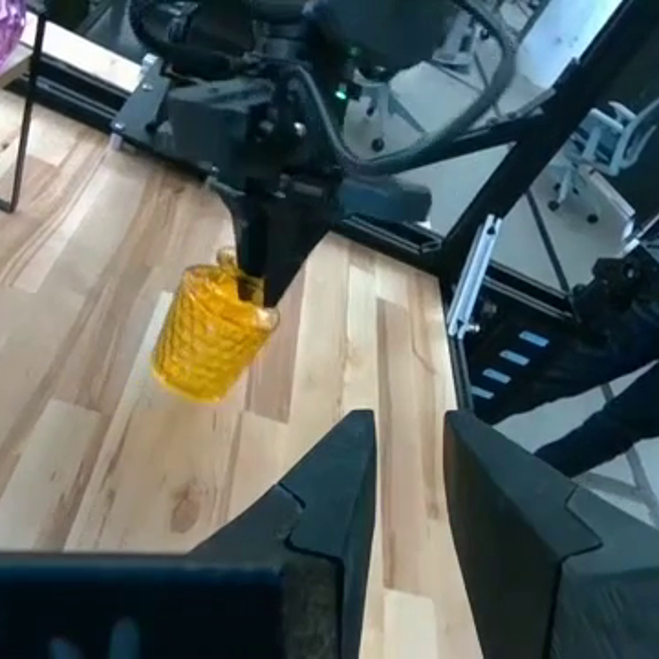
Question: If you kept only the pixel columns with index above width / 2, would the yellow vase still be visible?
Answer: no

Question: To push the yellow vase off the farther of the photo's left and right edges, which side of it do I poke, left or right?
Answer: left

